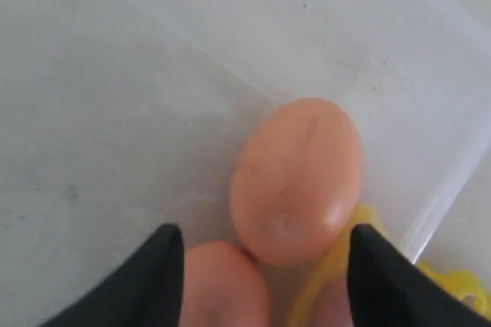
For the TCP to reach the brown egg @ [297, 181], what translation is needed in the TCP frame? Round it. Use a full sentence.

Seen from the gripper's frame, the fingertips reach the brown egg @ [297, 181] by moving 1 centimetre right, 1 centimetre up and 3 centimetres forward.

